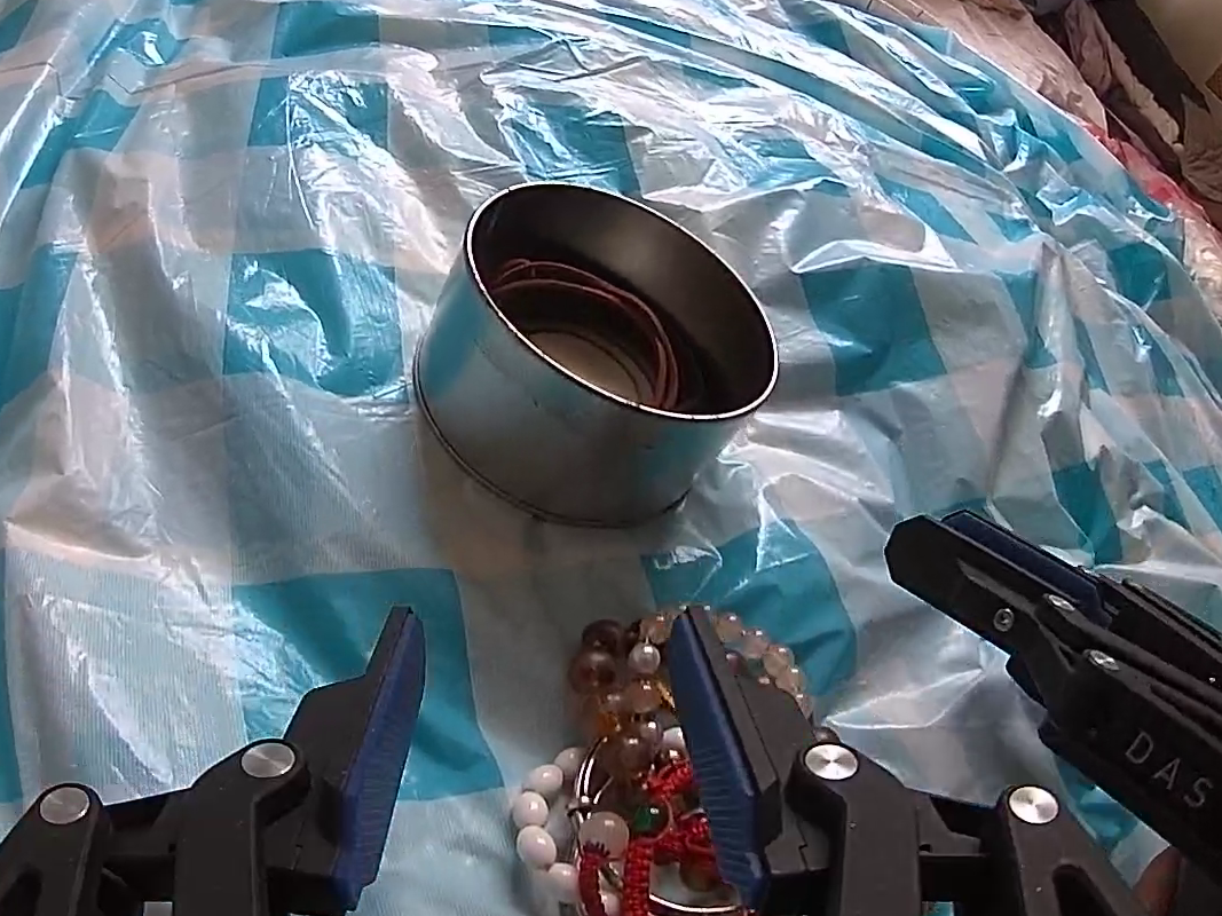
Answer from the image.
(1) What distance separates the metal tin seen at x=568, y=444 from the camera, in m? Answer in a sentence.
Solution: Seen from the camera, the metal tin seen at x=568, y=444 lies at a depth of 0.18 m.
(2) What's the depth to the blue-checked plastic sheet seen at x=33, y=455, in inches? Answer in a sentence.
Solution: The depth of the blue-checked plastic sheet seen at x=33, y=455 is 6 in.
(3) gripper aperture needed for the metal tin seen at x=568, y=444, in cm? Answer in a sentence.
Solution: To grasp the metal tin seen at x=568, y=444, the gripper must open about 8 cm.
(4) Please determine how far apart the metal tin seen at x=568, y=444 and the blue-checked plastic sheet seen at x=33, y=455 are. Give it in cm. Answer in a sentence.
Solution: The blue-checked plastic sheet seen at x=33, y=455 lies at a distance from the metal tin seen at x=568, y=444 of about 14 cm.
